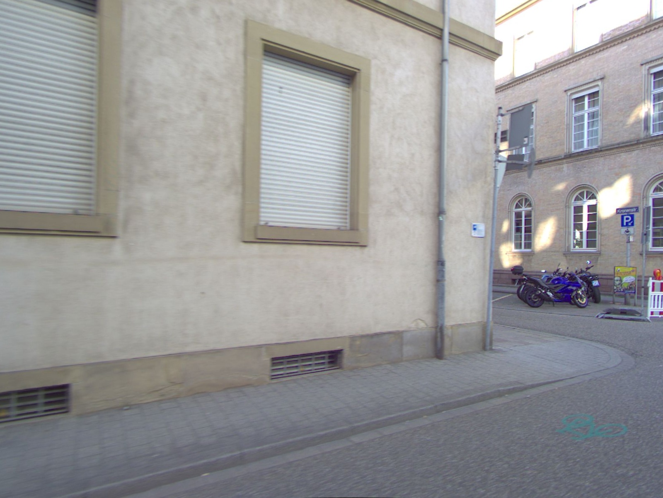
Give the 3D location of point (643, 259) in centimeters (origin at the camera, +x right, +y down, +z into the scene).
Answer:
(1187, 36, 1489)

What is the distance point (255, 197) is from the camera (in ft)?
15.9

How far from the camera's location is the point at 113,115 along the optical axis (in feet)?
13.2

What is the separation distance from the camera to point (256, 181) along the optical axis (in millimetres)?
4870

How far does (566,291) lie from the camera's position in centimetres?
1276

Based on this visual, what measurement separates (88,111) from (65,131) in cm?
28

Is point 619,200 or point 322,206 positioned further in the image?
point 619,200

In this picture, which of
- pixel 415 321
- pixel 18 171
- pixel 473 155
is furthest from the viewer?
pixel 473 155

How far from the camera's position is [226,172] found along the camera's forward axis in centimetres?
456

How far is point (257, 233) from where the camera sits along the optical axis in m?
4.68

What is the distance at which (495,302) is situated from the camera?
1352cm

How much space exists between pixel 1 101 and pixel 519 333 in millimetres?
8393

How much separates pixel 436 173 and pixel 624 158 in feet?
45.7

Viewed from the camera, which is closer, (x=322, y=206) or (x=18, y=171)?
(x=18, y=171)

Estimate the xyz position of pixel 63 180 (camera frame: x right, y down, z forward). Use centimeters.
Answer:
(-250, -62, 397)

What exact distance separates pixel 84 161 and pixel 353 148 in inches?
118

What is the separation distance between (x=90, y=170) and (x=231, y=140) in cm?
136

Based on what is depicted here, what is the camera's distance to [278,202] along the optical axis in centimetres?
503

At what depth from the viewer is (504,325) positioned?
28.7 ft

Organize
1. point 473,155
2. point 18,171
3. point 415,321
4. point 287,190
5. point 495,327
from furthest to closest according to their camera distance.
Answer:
1. point 495,327
2. point 473,155
3. point 415,321
4. point 287,190
5. point 18,171

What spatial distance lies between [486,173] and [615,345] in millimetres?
3777

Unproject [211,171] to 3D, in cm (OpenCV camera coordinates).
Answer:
(-128, -80, 446)

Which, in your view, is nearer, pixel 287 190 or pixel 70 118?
pixel 70 118
